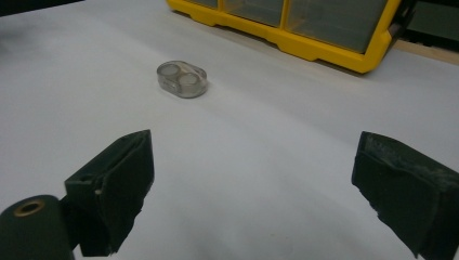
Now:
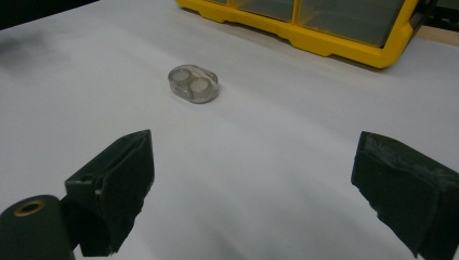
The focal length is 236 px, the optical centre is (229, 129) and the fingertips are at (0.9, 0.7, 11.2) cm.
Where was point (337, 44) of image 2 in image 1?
[322, 49]
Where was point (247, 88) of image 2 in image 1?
[235, 86]
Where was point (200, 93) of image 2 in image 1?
[189, 88]
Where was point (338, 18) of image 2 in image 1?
[323, 25]
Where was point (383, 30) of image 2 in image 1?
[364, 39]
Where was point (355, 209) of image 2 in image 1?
[352, 210]
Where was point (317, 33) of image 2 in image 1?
[304, 38]
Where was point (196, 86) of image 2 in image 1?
[185, 81]
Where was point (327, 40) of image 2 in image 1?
[313, 45]
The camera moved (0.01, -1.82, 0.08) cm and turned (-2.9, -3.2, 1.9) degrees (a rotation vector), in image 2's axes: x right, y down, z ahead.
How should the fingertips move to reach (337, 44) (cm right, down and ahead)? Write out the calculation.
In image 1: (322, 49)
Lens distortion: small
With the camera's turn undone = (322, 49) rotated by (2.9, 3.2, -1.9) degrees = (337, 30)
Shift in y = 30 - 44 = -14 px
Pixels from centre = 30 - 129 = -99 px
Depth = (focal length * move down - pixels from centre * move ahead) / shift = (236 * (-1.82) - (-99) * 0.08) / (-14) = (-429.52 - (-7.92)) / (-14) = -421.6 / (-14) = 30.1 cm
Right of the camera = (x - centre x) * depth / focal length = (337 - 229) * 30.1 / 236 = 13.8 cm
Down from the camera = (y - centre y) * depth / focal length = (44 - 129) * 30.1 / 236 = -10.8 cm
Offset = (right, down, depth) - fingertips = (13.8, -10.8, 30.1) - (0.9, 0.7, 11.2) = (12.9, -11.5, 18.9) cm
Would closing now pinch that exact spot? no
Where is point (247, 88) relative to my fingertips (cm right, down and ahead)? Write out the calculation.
In image 1: (235, 86)
Lens distortion: small
With the camera's turn undone = (235, 86) rotated by (2.9, 3.2, -1.9) degrees = (247, 73)
Shift in y = 73 - 88 = -15 px
Pixels from centre = 73 - 129 = -56 px
Depth = (focal length * move down - pixels from centre * move ahead) / shift = (236 * (-1.82) - (-56) * 0.08) / (-15) = (-429.52 - (-4.48)) / (-15) = -425.04 / (-15) = 28.3 cm
Right of the camera = (x - centre x) * depth / focal length = (247 - 229) * 28.3 / 236 = 2.2 cm
Down from the camera = (y - centre y) * depth / focal length = (88 - 129) * 28.3 / 236 = -4.9 cm
Offset = (right, down, depth) - fingertips = (2.2, -4.9, 28.3) - (0.9, 0.7, 11.2) = (1.3, -5.6, 17.1) cm
Would closing now pinch that exact spot? no
